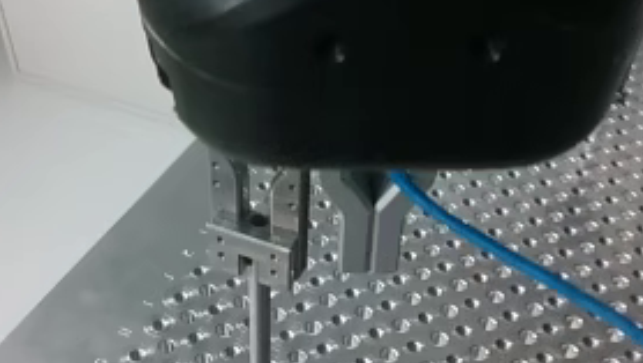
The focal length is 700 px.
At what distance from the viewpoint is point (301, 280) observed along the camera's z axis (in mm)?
376

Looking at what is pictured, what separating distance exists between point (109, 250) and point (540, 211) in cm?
25.5

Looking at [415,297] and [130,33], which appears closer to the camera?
[415,297]

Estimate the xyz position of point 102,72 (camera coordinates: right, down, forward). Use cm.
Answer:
(-51.0, -25.3, 165.2)

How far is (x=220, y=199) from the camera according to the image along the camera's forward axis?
0.221m

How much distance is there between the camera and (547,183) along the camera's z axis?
0.454 m

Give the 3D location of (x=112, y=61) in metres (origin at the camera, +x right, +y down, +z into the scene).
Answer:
(-0.478, -0.274, 1.617)

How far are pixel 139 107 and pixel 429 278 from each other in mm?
1397

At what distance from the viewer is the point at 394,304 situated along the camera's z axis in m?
0.368

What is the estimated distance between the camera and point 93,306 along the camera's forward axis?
0.354 m

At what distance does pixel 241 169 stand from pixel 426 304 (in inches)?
7.29

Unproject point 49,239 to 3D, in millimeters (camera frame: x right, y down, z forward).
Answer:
(-524, 112, 1351)

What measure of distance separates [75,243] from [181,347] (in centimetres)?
108.7

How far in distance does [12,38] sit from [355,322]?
1.589 meters

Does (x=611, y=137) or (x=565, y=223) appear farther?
(x=611, y=137)

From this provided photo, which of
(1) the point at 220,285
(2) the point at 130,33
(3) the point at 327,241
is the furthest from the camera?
(2) the point at 130,33

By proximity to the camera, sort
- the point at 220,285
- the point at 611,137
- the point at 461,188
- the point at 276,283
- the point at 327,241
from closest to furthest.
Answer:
the point at 276,283
the point at 220,285
the point at 327,241
the point at 461,188
the point at 611,137

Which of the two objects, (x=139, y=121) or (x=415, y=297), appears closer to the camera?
(x=415, y=297)

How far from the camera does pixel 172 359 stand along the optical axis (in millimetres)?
331

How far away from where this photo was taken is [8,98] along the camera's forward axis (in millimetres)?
1704

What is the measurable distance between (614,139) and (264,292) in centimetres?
34.2

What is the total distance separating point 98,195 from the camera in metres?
1.454

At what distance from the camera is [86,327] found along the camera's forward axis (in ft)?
1.125
